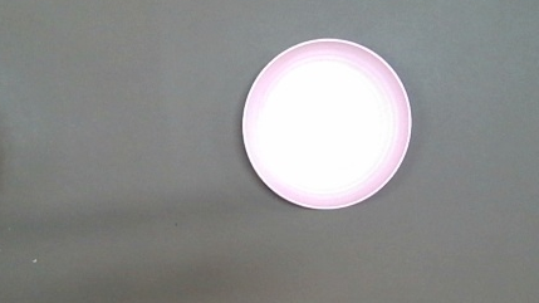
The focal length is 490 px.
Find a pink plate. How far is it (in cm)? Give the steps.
Location: (328, 111)
Endpoints: (326, 39), (326, 208)
Size in the image = 208 − 39 = 169 px
True size ≈ 19.5 cm
Depth = focal length × true size / size in the image = 490 × 19.5 / 169 = 56.5 cm
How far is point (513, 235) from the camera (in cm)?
60.4
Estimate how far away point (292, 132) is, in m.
0.580
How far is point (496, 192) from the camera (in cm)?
59.6
